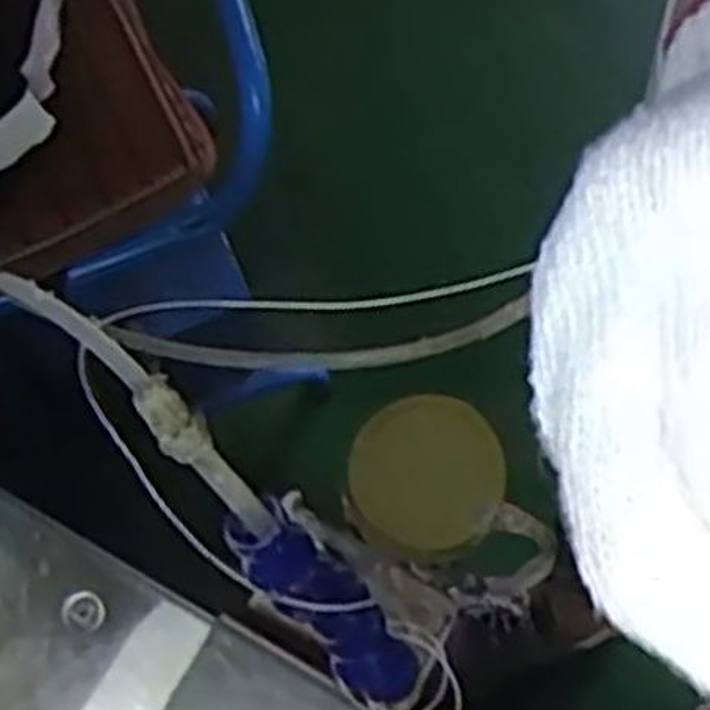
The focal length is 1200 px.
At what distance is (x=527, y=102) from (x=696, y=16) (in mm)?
1557

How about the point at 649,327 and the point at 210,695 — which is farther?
the point at 210,695

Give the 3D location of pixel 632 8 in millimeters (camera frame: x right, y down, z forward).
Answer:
(429, -535, 1825)

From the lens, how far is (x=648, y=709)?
1.163m

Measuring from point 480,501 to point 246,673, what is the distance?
0.448 feet

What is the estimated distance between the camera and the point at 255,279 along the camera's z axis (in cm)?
146.9

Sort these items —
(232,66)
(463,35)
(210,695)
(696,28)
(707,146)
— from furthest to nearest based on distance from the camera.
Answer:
(463,35)
(232,66)
(210,695)
(696,28)
(707,146)

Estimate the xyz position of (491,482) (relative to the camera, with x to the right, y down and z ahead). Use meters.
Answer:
(0.064, 0.060, 0.572)

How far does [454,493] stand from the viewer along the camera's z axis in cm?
56.4

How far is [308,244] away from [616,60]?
0.644 meters

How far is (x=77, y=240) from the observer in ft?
2.850

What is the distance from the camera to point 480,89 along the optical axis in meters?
1.696

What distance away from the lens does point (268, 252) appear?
4.784 feet

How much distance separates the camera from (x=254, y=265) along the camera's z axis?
1.455 metres

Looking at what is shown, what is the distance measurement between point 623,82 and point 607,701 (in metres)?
1.050

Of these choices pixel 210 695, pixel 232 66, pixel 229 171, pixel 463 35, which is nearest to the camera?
pixel 210 695

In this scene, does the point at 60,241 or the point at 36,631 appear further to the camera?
the point at 60,241

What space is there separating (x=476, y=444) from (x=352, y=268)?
1.016 meters

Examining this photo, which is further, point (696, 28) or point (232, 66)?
point (232, 66)

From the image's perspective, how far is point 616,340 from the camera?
0.552 ft

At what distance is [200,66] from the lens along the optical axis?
1354 millimetres

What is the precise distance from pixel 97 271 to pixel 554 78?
42.55 inches

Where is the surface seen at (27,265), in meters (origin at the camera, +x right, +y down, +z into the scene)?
(-0.239, -0.066, 0.872)
